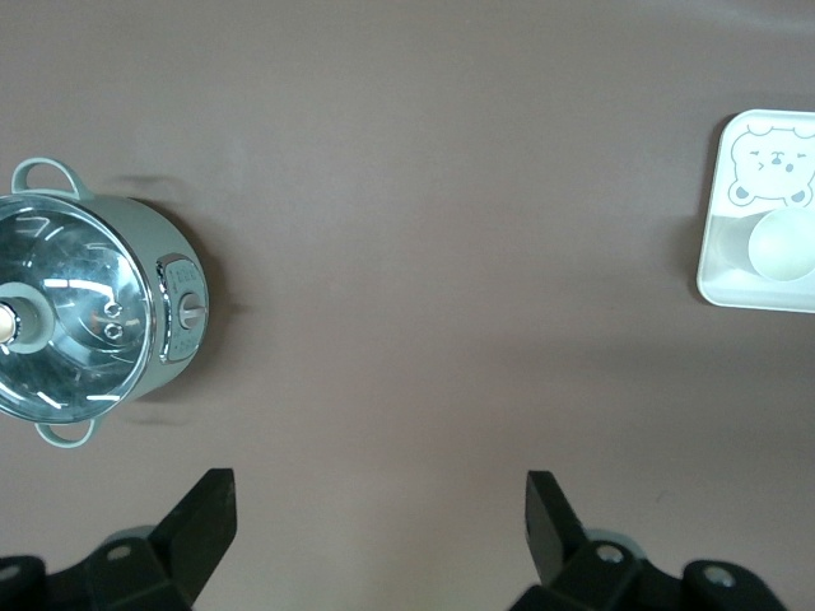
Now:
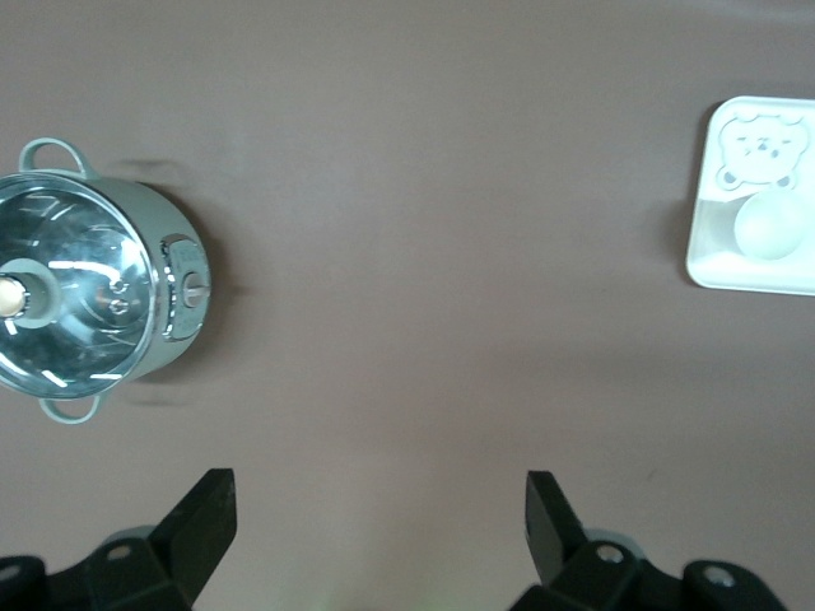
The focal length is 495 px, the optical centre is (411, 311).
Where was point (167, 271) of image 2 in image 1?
[163, 291]
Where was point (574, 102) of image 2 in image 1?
[581, 115]
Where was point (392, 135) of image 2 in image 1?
[394, 150]
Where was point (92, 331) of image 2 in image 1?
[89, 351]
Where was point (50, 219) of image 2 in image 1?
[43, 239]
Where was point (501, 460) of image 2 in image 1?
[505, 481]
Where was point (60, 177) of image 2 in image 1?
[50, 198]
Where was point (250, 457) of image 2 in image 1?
[251, 474]
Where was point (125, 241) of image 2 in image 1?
[120, 259]
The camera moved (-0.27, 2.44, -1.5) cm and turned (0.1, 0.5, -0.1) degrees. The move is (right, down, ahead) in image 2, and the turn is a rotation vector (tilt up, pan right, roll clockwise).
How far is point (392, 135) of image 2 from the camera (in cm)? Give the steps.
Same point in image 1: (394, 150)
Lens distortion: small
Corrected for the turn = (394, 150) rotated by (-0.1, -0.5, 0.1) degrees = (390, 151)
Shift in y = 151 − 135 = 16 px
Pixels from centre = 151 − 311 = -160 px
Depth = (focal length × move down − pixels from centre × move ahead) / shift = (495 × 2.44 − (-160) × (-1.5)) / 16 = (1207.8 − 240) / 16 = 967.8 / 16 = 60.5 cm
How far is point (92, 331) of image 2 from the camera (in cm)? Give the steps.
Same point in image 1: (89, 351)
Lens distortion: small
Corrected for the turn = (89, 351) rotated by (-0.1, -0.5, 0.1) degrees = (83, 352)
Shift in y = 352 − 331 = 21 px
Pixels from centre = 352 − 311 = 41 px
Depth = (focal length × move down − pixels from centre × move ahead) / shift = (495 × 2.44 − 41 × (-1.5)) / 21 = (1207.8 − (-61.5)) / 21 = 1269.3 / 21 = 60.4 cm
